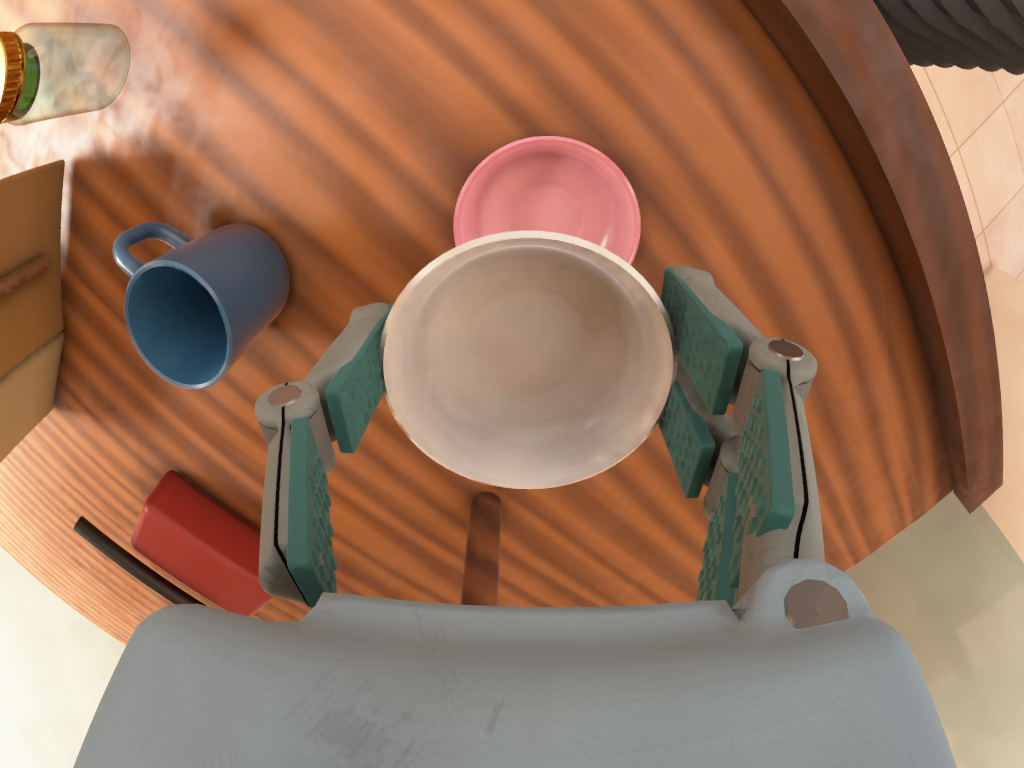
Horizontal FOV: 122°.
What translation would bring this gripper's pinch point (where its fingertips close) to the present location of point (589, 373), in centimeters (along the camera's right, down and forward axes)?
(2.0, 0.5, 1.6)

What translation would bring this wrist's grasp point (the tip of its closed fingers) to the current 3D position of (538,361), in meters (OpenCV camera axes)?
(0.004, 0.001, 0.016)

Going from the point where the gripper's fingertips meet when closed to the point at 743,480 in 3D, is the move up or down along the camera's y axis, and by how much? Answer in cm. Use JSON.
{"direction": "down", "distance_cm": 2.5}

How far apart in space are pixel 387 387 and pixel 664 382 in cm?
7.5

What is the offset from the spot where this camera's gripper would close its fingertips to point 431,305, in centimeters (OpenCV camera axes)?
(-2.7, -1.4, 0.1)

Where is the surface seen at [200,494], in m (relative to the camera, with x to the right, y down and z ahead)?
(-0.306, 0.109, 0.394)

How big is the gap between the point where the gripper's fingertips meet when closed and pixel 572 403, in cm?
3.0

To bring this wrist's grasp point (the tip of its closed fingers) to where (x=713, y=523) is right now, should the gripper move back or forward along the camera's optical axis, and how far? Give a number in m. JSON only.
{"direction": "back", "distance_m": 0.038}

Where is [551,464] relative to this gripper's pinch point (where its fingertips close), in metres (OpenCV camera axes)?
(0.008, 0.033, 0.019)

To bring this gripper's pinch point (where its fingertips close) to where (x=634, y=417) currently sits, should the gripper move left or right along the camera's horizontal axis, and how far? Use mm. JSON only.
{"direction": "right", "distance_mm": 32}

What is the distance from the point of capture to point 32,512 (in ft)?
1.544

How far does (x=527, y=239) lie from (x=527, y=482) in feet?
0.247

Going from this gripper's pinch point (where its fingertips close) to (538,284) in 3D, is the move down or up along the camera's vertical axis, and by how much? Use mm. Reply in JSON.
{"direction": "up", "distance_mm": 20}

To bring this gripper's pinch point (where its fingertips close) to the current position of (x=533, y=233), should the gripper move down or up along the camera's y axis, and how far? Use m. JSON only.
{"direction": "up", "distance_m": 0.026}

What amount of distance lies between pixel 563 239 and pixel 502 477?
0.076 m

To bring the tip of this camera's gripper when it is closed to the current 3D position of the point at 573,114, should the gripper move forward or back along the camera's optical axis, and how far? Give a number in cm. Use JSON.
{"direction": "forward", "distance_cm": 10.9}

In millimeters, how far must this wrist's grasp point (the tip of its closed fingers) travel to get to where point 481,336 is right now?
19

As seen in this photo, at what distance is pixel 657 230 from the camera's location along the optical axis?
275 millimetres

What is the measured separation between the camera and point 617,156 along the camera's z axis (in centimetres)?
25.2

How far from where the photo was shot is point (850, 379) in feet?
1.077
